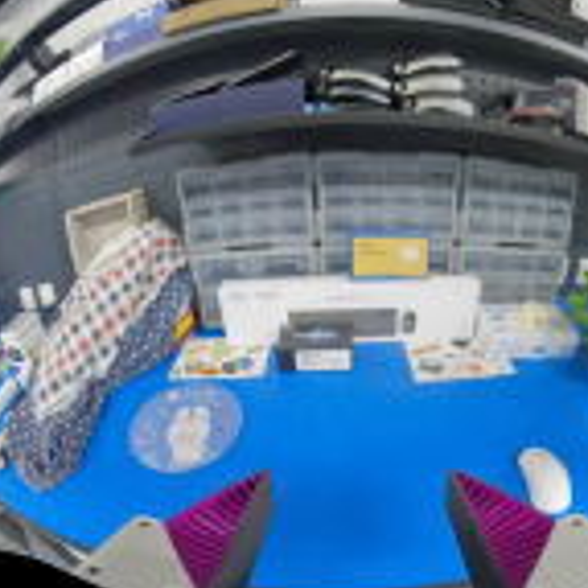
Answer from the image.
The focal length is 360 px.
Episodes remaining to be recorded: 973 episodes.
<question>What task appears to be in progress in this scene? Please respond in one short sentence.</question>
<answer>An open gripper appears to be positioned over a desk, possibly in preparation for handling one of the items on it.</answer>
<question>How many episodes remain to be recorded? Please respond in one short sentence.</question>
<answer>There are 973 episodes remaining to be recorded.</answer>
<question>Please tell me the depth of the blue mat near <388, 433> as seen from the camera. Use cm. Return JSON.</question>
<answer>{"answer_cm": 50.6}</answer>
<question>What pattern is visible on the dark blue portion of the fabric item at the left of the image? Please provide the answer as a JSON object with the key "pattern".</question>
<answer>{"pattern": "white polka dots"}</answer>
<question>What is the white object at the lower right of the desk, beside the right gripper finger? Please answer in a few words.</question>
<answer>A white computer mouse.</answer>
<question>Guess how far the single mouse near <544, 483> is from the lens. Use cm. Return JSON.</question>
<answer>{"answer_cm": 32.7}</answer>
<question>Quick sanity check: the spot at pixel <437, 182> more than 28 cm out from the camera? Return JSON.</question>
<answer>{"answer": true}</answer>
